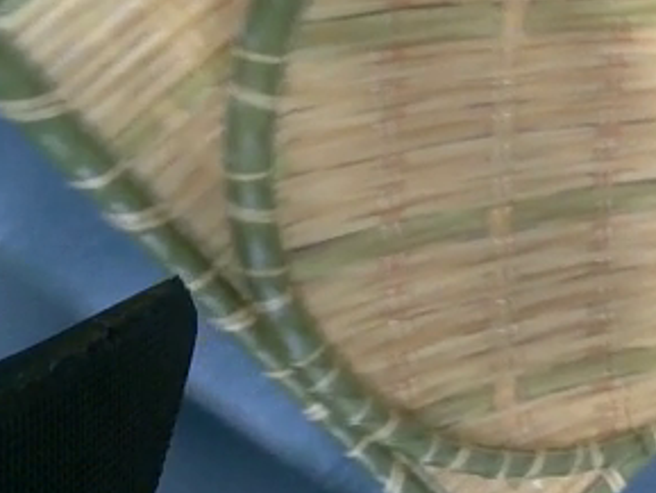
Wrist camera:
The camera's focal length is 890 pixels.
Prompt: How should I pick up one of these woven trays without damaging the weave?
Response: Grip it gently by the rim.

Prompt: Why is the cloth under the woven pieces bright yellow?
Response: It's actually blue, not yellow.

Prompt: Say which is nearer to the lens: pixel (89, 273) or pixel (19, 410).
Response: That's pixel (19, 410).

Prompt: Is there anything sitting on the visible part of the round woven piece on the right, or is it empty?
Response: The visible part looks empty.

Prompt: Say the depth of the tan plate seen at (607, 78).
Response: I'd say 19.9 cm.

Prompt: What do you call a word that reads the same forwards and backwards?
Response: A word that reads the same in both directions is called a palindrome.

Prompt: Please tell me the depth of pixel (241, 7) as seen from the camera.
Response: Roughly 17.1 cm from the viewpoint.

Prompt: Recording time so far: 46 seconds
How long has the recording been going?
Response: 46 seconds

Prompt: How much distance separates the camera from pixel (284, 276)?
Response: I'd estimate 18.9 cm.

